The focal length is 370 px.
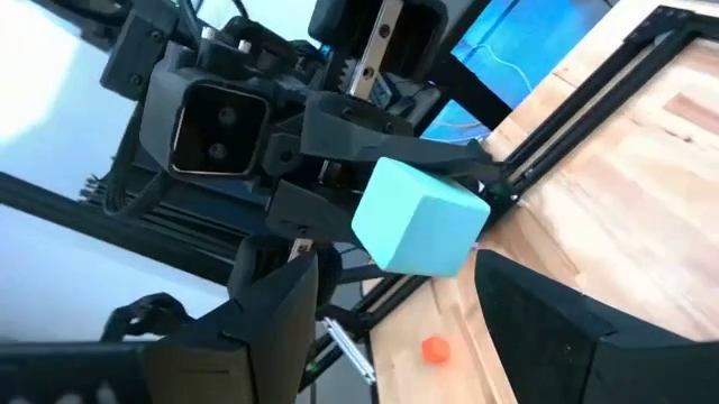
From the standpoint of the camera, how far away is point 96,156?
2.573 metres

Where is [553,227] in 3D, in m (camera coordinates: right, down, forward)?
(0.275, 0.036, 0.534)

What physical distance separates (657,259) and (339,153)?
1.421ft

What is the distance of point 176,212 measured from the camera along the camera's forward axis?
101.81 inches

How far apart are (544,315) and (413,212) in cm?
4.9

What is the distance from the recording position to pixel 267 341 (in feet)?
0.216

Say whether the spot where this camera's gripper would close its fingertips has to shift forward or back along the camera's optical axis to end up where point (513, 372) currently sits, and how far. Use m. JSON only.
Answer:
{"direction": "back", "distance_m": 0.026}

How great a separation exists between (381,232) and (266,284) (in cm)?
4.9

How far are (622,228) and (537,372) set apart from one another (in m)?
0.473

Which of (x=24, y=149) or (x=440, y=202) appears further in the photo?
(x=24, y=149)

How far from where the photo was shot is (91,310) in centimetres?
248.7

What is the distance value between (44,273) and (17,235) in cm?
28.6

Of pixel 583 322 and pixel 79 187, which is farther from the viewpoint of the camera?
pixel 79 187

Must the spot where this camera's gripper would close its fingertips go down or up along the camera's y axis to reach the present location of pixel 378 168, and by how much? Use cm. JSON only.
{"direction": "up", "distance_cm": 3.1}

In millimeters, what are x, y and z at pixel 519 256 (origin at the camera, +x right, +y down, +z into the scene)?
(234, 82, 558)

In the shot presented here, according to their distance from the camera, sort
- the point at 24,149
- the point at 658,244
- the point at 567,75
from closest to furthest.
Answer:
1. the point at 658,244
2. the point at 567,75
3. the point at 24,149

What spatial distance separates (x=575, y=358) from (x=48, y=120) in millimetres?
3329

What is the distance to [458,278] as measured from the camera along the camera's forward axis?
2.091 ft

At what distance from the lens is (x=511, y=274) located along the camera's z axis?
8.7 cm

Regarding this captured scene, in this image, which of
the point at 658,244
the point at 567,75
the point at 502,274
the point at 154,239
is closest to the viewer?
the point at 502,274

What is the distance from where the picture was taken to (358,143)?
0.148 m

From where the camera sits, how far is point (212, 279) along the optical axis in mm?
623

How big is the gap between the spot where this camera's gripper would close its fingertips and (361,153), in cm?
5.5

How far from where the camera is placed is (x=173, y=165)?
15.8 centimetres

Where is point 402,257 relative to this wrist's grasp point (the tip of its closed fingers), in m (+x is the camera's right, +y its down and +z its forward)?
(0.001, -0.001, 0.008)

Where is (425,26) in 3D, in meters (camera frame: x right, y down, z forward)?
(0.029, -0.088, 0.181)

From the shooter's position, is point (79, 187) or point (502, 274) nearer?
point (502, 274)
